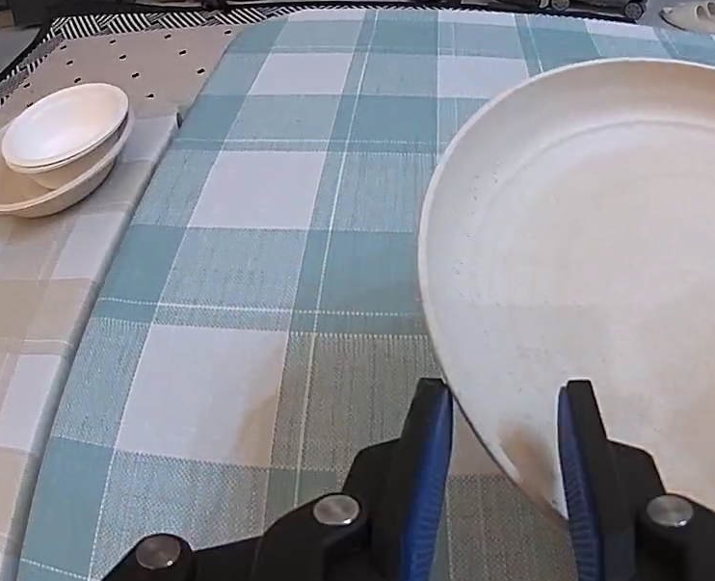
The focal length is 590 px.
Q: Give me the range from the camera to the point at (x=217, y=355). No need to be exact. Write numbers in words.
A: Eleven inches.
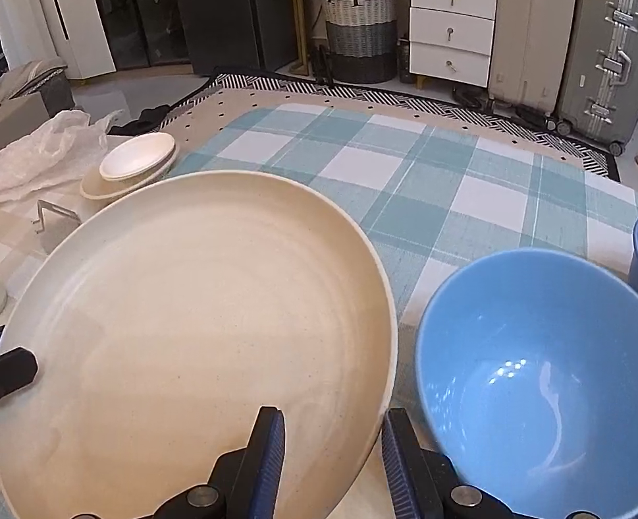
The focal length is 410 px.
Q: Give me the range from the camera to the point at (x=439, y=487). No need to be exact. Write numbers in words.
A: Three inches.
